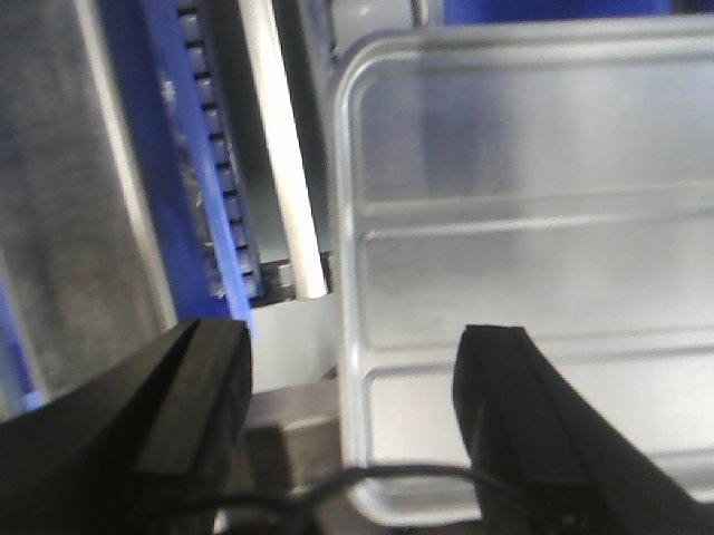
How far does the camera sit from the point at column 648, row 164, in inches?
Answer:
6 in
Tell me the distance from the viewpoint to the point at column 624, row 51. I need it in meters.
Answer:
0.15 m
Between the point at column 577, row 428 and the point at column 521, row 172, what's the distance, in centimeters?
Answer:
9 cm
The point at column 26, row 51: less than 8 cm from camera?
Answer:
no
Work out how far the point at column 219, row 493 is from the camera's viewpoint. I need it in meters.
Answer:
0.09 m
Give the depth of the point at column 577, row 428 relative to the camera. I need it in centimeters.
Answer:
8 cm
